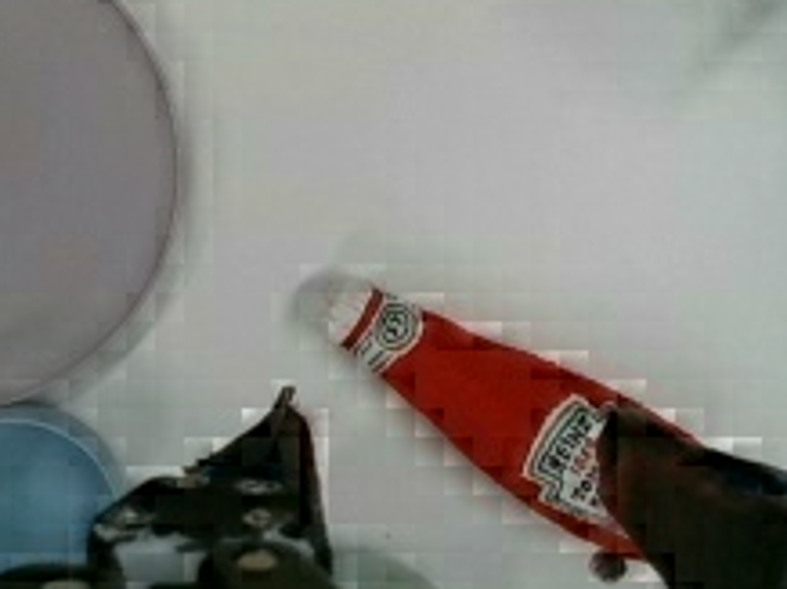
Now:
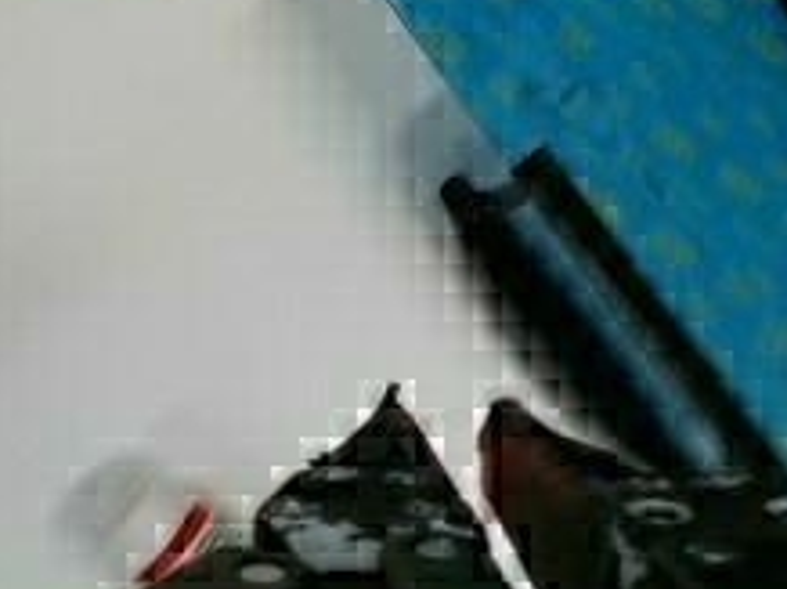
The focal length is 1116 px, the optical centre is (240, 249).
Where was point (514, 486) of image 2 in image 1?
on the gripper
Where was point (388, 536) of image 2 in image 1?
on the gripper
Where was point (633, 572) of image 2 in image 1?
on the gripper
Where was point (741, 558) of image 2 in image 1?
on the gripper
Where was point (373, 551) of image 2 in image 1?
on the gripper
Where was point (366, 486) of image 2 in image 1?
on the gripper
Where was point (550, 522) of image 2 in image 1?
on the gripper
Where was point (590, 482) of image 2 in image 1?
on the gripper
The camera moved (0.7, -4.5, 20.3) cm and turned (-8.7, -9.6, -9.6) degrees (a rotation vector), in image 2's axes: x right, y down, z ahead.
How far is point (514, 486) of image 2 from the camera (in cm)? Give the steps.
In image 1: it moves with the camera, so can't triangulate
Estimated depth ≈ 15.9 cm
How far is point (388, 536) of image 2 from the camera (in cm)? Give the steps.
In image 1: it moves with the camera, so can't triangulate
Estimated depth ≈ 11.6 cm
